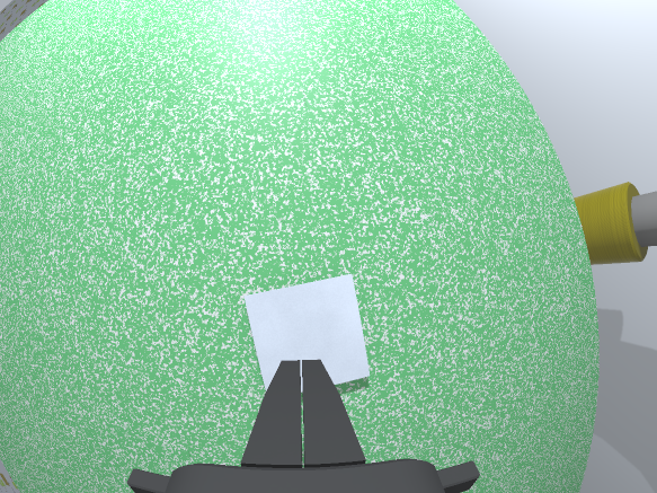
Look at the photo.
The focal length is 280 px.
Hand frame: pixel (398, 7)'s up/down offset from the tool axis in centimetres?
Nudge it 23.2 cm up.
Which way is the tile at (310, 328) from the fingertips, left or right, and how far in centimetres?
For the tile at (310, 328): 0.5 cm to the right.
Please tell me the depth of the tile at (310, 328) as seen from the camera. [centimetres]
The depth is 13.7 cm.
Determine if the end effector, advanced 4.5 cm along its pointing direction, would still be short of pixel (475, 380).
No.
Is it an upward or downward move in the gripper's image to point at pixel (475, 380)?
Down, in its own frame.
To grab pixel (133, 72), do I steer left or right?
Pixel (133, 72)? left.
In which lateral direction, left or right, does pixel (475, 380) sit relative to the gripper?
I'd say right.
